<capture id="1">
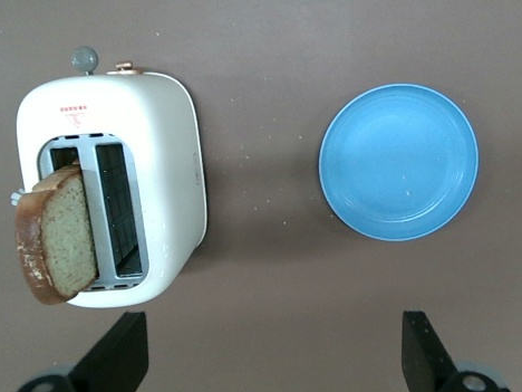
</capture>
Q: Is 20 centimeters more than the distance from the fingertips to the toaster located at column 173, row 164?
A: no
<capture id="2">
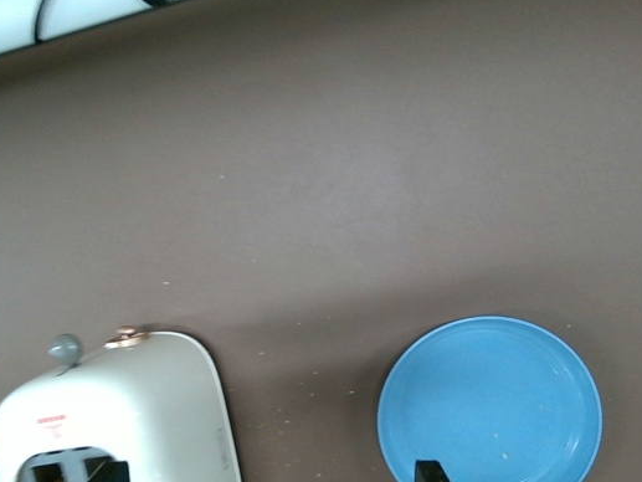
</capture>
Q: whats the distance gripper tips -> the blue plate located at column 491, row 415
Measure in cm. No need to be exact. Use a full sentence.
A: The blue plate located at column 491, row 415 sits 35 centimeters from the gripper's fingertips.
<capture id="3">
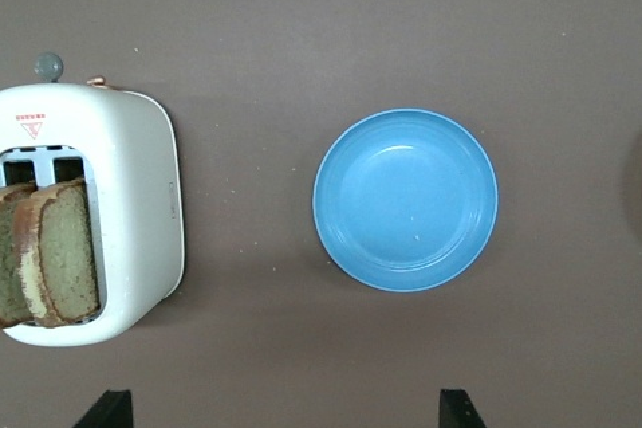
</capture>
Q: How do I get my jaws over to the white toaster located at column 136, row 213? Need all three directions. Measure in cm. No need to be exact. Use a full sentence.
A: Relative to the gripper's fingertips, the white toaster located at column 136, row 213 is positioned 15 centimeters to the left, 3 centimeters up and 29 centimeters forward.
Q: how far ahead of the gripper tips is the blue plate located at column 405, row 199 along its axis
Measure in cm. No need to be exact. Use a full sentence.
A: The along-axis distance from the fingertips to the blue plate located at column 405, row 199 works out to 42 centimeters.
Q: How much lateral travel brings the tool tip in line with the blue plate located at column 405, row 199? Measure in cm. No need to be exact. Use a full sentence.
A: The left/right gap between the gripper fingers and the blue plate located at column 405, row 199 measures 10 centimeters to the right.
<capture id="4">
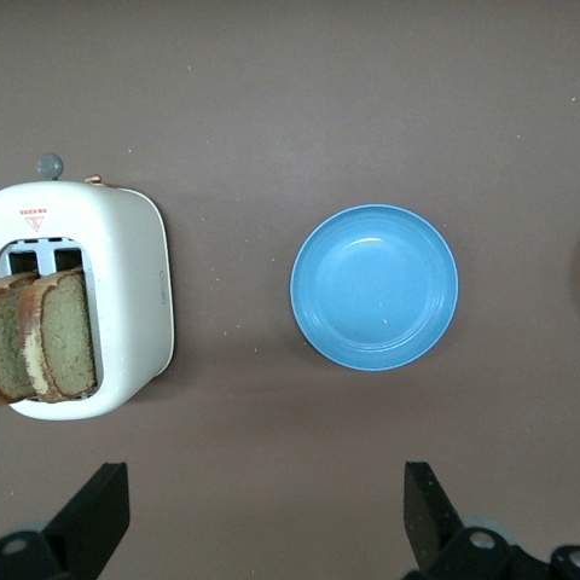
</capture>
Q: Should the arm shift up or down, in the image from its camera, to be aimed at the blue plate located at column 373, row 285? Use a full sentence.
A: To line up on the blue plate located at column 373, row 285, the camera view shows the gripper should go up.
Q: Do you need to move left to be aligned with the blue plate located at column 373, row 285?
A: no
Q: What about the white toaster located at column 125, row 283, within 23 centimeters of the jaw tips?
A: no
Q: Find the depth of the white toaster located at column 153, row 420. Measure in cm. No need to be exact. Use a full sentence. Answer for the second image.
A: From the look of it, the white toaster located at column 153, row 420 is 35 centimeters from the camera.
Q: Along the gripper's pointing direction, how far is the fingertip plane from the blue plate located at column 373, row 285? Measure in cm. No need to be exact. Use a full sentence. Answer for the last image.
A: The axial distance from the jaws to the blue plate located at column 373, row 285 is 41 centimeters.
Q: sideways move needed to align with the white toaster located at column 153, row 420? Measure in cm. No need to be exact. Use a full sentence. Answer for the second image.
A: Measured left/right from the fingertips, the white toaster located at column 153, row 420 sits 10 centimeters to the left.
